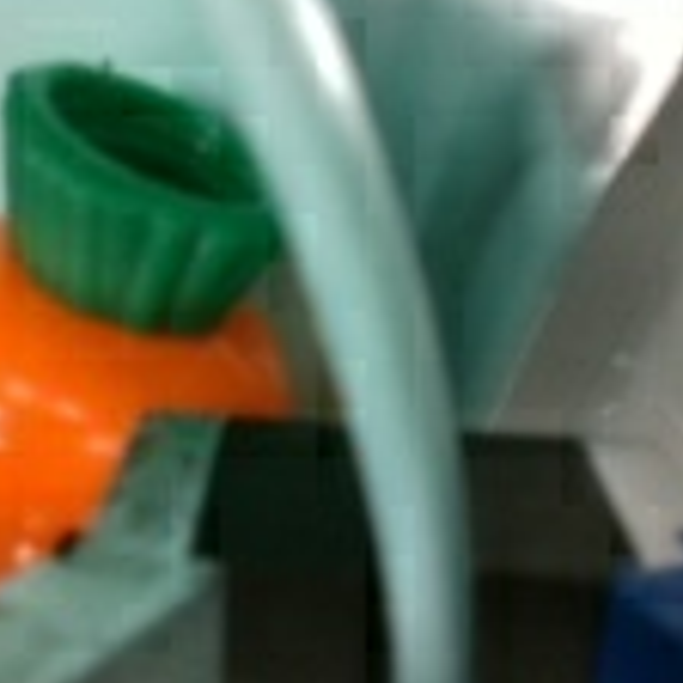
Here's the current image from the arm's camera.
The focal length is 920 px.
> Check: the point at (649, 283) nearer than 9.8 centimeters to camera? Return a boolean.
false
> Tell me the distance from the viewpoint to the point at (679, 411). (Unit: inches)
approx. 6.4 inches
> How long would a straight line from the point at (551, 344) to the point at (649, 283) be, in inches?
approx. 0.8 inches
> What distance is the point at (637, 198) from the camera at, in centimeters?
approx. 15.5 centimeters
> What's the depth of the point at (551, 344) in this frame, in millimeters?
approx. 167 millimeters
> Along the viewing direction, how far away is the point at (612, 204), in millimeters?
approx. 156 millimeters
